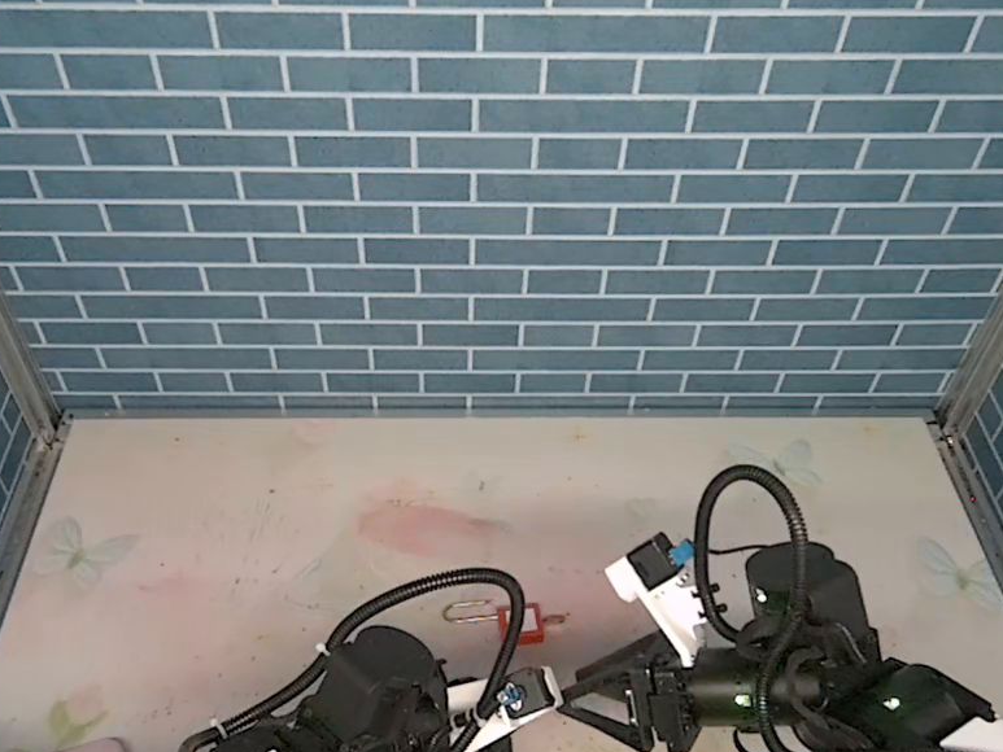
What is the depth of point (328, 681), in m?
0.62
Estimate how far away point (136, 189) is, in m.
1.02
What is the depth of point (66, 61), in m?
0.92
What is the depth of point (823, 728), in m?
0.59
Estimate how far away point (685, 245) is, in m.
1.08
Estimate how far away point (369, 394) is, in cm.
125.3
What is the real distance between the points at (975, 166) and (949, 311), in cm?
19.2
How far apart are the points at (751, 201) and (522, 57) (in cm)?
30.0
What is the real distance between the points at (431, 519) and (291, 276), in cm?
32.6
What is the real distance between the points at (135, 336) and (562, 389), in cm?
54.0
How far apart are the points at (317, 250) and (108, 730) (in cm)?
56.2
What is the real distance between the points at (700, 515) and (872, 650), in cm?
13.9
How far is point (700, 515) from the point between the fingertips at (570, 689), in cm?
18.2
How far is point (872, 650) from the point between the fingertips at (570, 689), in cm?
22.6
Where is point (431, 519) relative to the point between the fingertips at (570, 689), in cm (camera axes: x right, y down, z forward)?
-12.2, -12.5, 38.9
